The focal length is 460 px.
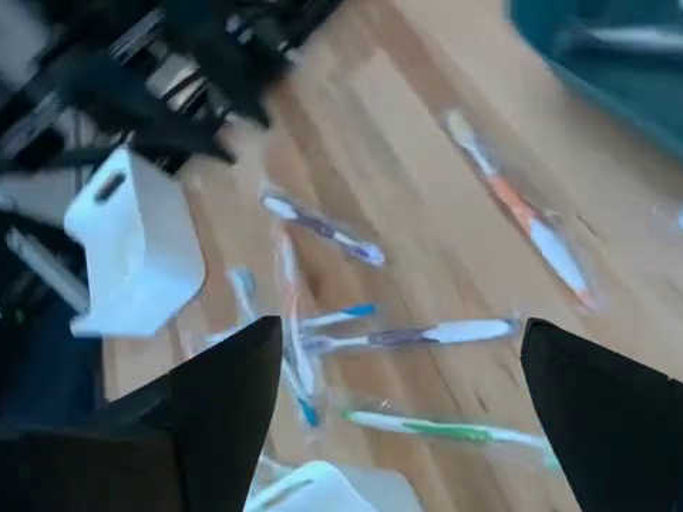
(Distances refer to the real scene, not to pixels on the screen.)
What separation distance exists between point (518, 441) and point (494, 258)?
0.402ft

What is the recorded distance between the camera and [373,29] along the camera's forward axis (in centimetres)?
47.8

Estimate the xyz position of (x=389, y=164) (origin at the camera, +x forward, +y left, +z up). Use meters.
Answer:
(0.411, -0.043, 0.082)

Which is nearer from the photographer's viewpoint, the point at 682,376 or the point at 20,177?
the point at 682,376

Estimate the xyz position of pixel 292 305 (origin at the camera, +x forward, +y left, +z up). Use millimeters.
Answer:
(427, 45, -45)

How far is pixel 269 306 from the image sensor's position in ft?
1.460

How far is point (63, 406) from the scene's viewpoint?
3.983 ft

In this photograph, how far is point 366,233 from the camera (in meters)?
0.402

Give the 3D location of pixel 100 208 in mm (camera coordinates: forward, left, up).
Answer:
(601, 308, 61)

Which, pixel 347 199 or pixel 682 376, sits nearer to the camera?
pixel 682 376

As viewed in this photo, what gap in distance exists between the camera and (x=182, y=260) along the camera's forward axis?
0.499m

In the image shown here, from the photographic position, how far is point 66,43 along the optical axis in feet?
0.720

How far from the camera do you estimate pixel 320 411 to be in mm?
374

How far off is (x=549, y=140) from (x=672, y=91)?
0.252 feet

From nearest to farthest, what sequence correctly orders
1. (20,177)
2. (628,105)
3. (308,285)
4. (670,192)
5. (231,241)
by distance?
(670,192), (628,105), (308,285), (231,241), (20,177)

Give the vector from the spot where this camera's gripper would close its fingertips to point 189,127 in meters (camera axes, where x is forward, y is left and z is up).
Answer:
(0.125, 0.090, 0.083)

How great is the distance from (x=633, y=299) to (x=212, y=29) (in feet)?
0.914

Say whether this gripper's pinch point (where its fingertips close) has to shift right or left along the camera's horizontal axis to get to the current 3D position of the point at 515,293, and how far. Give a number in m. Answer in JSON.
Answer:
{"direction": "right", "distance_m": 0.104}

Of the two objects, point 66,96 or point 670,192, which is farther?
point 670,192

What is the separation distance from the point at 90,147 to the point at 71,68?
414 mm

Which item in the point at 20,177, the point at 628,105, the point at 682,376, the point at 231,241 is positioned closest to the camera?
the point at 682,376

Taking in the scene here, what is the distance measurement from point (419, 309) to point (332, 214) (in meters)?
0.134

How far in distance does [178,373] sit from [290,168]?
427 millimetres

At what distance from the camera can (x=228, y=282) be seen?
1.616ft

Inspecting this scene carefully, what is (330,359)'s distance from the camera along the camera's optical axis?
0.385 meters

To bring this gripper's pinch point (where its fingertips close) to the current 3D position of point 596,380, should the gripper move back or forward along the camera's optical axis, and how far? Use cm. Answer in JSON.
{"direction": "back", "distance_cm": 3.2}

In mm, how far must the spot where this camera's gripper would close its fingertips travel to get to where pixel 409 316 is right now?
249
